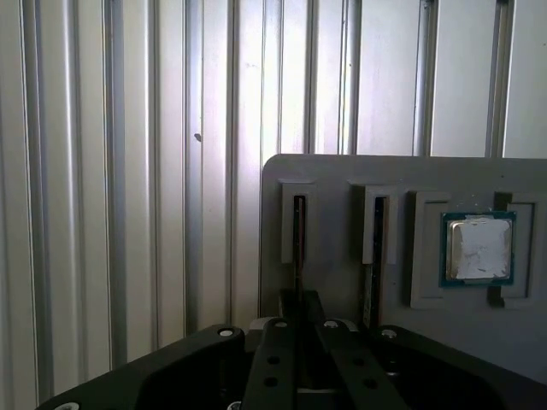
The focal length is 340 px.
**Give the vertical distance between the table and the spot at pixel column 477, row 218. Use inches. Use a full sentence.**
Measured up from the table, the spot at pixel column 477, row 218 is at 0.8 inches.

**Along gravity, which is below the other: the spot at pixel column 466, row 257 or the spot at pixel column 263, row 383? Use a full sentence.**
Of the spot at pixel column 466, row 257 and the spot at pixel column 263, row 383, the spot at pixel column 466, row 257 is lower.

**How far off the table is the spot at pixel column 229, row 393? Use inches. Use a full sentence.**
Measured up from the table, the spot at pixel column 229, row 393 is at 2.9 inches.

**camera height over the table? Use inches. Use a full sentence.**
The camera is 6.9 inches above the table.

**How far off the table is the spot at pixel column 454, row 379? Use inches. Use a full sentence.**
The spot at pixel column 454, row 379 is 3.7 inches above the table.

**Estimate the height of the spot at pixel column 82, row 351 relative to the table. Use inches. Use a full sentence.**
The spot at pixel column 82, row 351 is 0.0 inches above the table.

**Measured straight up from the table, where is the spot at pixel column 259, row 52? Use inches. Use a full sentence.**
The spot at pixel column 259, row 52 is 0.0 inches above the table.

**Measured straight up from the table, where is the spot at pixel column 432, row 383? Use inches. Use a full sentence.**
Measured up from the table, the spot at pixel column 432, row 383 is at 3.5 inches.

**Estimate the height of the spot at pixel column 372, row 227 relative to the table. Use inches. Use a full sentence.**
Measured up from the table, the spot at pixel column 372, row 227 is at 1.1 inches.

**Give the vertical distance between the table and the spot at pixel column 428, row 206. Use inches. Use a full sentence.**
Relative to the table, the height of the spot at pixel column 428, row 206 is 0.6 inches.

